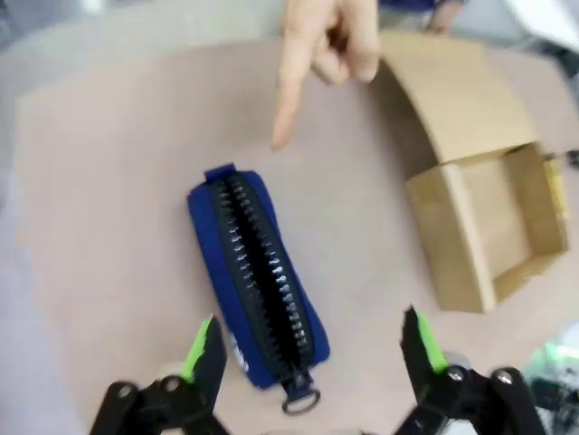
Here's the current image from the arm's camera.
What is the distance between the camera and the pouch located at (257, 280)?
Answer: Close to 10.3 inches.
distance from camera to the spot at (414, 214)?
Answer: The camera is 16.1 inches from the spot at (414, 214).
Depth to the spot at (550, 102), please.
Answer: Close to 23.8 inches.
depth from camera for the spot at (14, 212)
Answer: 11.5 inches from the camera.
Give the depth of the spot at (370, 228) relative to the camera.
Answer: Roughly 15.8 inches.
